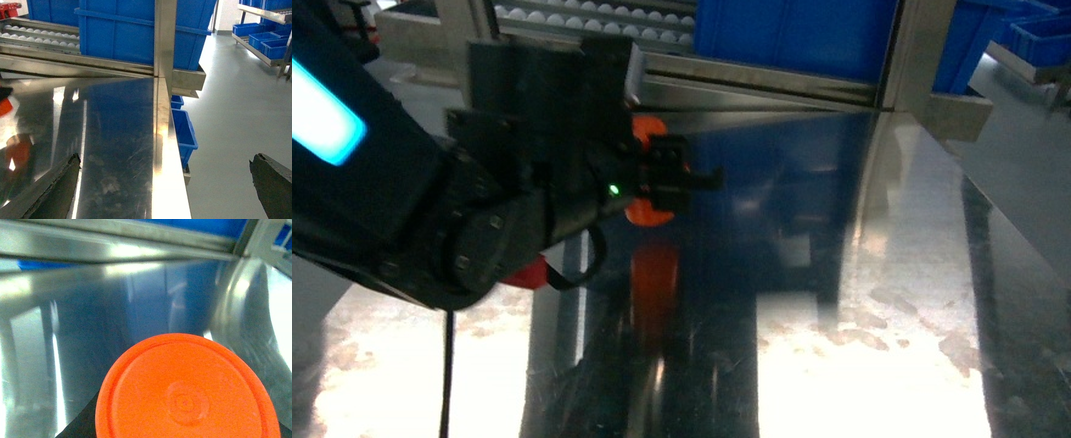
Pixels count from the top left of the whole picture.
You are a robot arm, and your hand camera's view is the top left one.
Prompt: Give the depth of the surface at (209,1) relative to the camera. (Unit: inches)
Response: 27.2 inches or so.

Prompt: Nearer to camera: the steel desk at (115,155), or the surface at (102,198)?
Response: The nearer one is the surface at (102,198).

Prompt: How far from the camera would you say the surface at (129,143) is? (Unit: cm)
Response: Roughly 43.4 centimeters from the viewpoint.

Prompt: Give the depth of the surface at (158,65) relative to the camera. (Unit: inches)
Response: Roughly 28.5 inches.

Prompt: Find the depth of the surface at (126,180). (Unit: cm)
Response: That's 35.0 centimeters.

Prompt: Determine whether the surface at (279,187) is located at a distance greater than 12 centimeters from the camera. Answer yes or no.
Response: no

